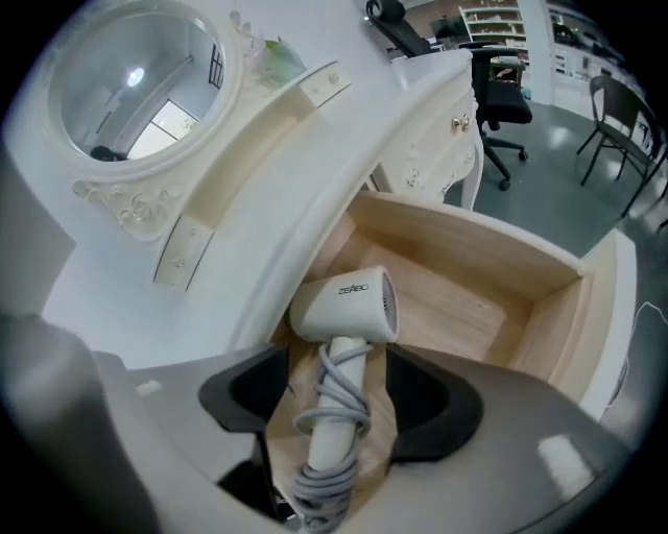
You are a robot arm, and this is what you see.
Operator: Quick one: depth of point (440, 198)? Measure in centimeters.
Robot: 23.9 centimeters
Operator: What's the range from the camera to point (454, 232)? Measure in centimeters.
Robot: 11.2 centimeters
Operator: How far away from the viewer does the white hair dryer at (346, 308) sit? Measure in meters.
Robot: 0.128 meters
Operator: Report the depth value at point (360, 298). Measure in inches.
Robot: 4.9 inches
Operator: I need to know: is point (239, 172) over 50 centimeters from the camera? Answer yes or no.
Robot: no
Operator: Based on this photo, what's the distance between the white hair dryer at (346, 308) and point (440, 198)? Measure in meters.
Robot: 0.266 meters
